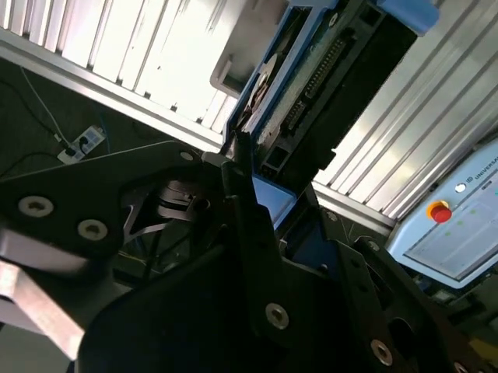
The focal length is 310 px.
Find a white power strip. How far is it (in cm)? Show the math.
Pixel: (94, 134)
Edges: (75, 139), (88, 153)
Apparent size = sqrt((88 - 75)^2 + (153 - 139)^2) = 19 px
Actual size ≈ 7.8 cm
Depth = focal length * actual size / apparent size = 310 * 7.8 / 19 = 127.3 cm
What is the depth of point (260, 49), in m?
0.399
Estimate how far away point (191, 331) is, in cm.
6.1
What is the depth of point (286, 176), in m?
0.121
